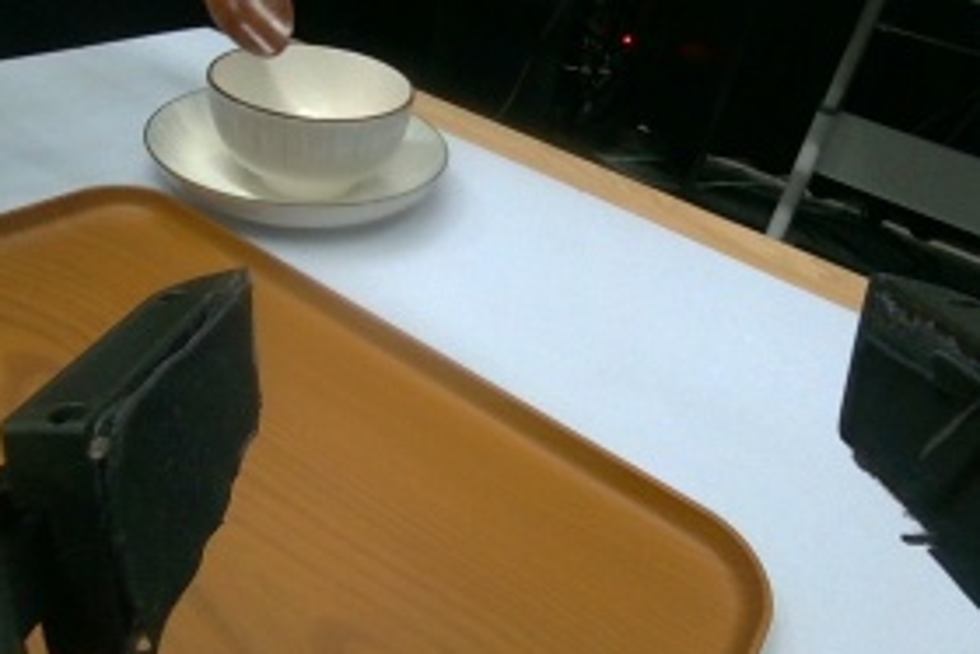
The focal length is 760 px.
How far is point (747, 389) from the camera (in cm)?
37.7
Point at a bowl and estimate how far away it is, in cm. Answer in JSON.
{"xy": [309, 131], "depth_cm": 39.0}
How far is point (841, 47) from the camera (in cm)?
168.6
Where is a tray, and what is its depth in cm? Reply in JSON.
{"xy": [453, 557], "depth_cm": 26.3}
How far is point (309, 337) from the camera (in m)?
0.350
